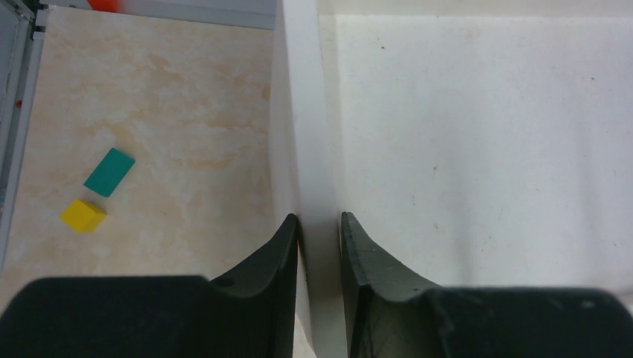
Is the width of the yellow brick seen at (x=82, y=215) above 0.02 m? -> Yes.
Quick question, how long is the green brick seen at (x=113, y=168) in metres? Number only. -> 0.050
